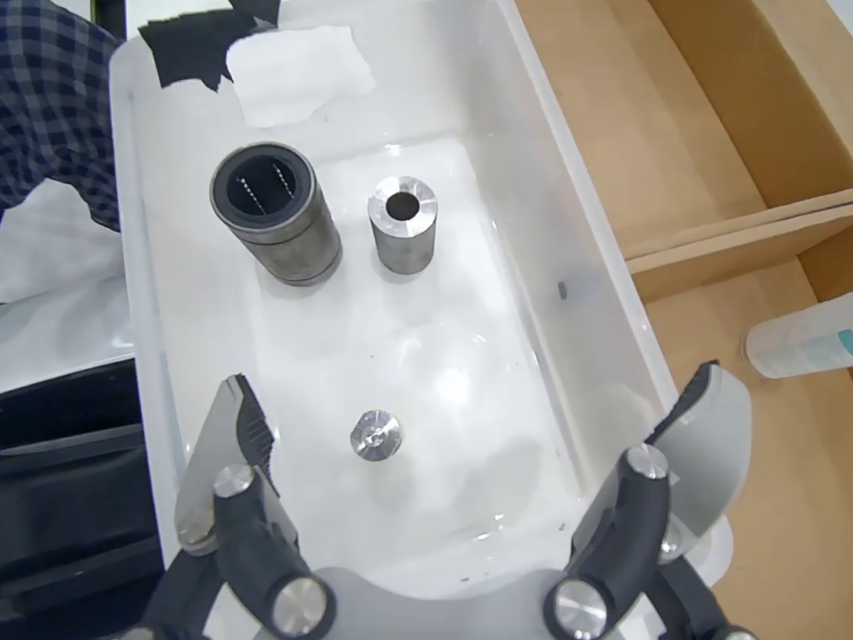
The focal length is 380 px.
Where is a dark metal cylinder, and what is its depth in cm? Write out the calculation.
Pixel: (266, 192)
Opposite edges: (245, 246), (317, 181)
Size in the image = √((317 - 245)² + (246 - 181)²) = 97 px
Real size ≈ 4.9 cm
Depth = focal length · real size / size in the image = 380 · 4.9 / 97 = 19.2 cm
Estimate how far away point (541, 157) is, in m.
0.184
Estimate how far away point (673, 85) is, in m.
0.298
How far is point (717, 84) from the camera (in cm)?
28.6
